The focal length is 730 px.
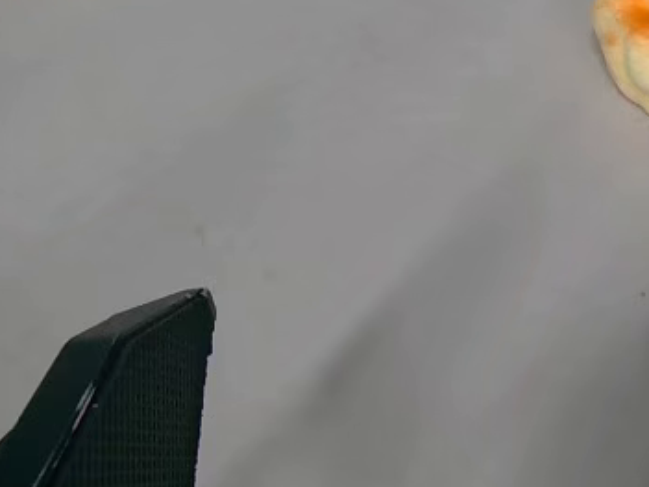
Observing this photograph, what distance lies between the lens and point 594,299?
6.35 inches

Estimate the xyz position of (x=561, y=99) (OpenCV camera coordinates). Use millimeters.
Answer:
(66, -40, 198)

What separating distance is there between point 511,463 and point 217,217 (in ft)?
0.339

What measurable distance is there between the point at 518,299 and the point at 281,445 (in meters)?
0.063

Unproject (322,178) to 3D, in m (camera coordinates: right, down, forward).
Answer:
(0.000, -0.018, 0.203)

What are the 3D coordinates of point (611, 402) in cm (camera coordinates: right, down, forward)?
(5.8, 3.2, 14.4)

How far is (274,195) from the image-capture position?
8.03 inches

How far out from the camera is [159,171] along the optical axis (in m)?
0.220

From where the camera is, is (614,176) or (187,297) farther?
(614,176)

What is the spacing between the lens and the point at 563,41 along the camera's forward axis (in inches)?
8.21

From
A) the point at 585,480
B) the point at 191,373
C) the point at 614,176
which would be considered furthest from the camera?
the point at 614,176

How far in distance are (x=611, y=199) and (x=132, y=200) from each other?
0.133 metres

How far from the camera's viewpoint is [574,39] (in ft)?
0.682

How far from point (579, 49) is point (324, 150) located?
0.262ft

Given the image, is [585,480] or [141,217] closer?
[585,480]

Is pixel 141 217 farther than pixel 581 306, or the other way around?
pixel 141 217

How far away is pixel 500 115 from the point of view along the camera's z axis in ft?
0.657

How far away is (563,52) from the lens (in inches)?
8.12

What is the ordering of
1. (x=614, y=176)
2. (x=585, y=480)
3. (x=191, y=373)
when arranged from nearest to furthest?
1. (x=191, y=373)
2. (x=585, y=480)
3. (x=614, y=176)

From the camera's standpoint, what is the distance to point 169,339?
0.089 meters

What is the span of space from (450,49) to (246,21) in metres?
0.074

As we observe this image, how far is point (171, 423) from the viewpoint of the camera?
0.285ft

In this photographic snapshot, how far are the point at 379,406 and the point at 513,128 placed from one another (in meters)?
0.086
